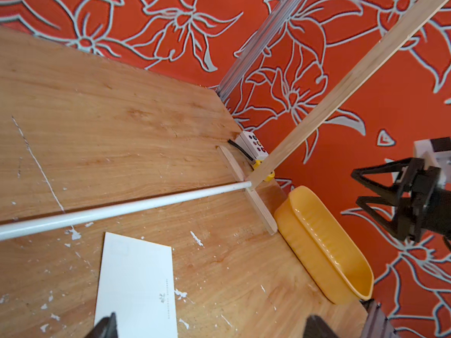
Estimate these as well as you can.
### Does the white rectangular card at column 136, row 272 lie on the left-hand or right-hand side of the gripper?
left

### Report the distance the white rectangular card at column 136, row 272 lies ahead of the fingertips along the gripper's heading. Roughly is fine. Spell it out.
seventeen centimetres

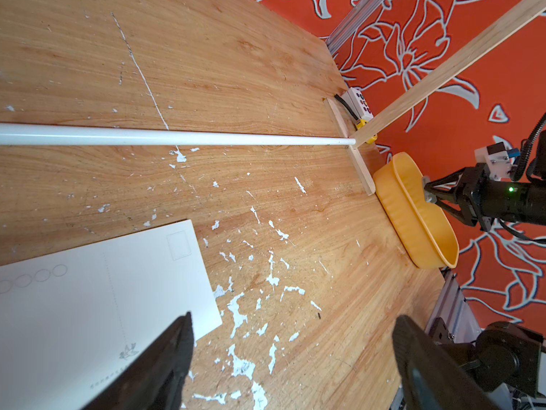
### Does the white rectangular card lie on the left-hand or right-hand side of the gripper?
left

### Report the distance the white rectangular card lies ahead of the fingertips along the gripper's heading. Roughly is fine. Spell it out.
four centimetres

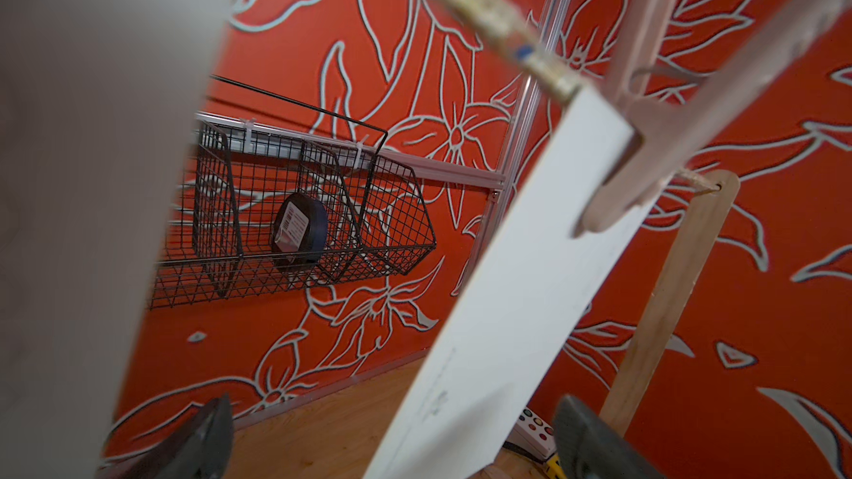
### Does the white rectangular card at column 482, row 404 lie on the left-hand or right-hand side of the gripper?
right

### Report the distance the white rectangular card at column 482, row 404 lies ahead of the fingertips along the gripper's heading. Roughly is fine. Spell it out.
two centimetres

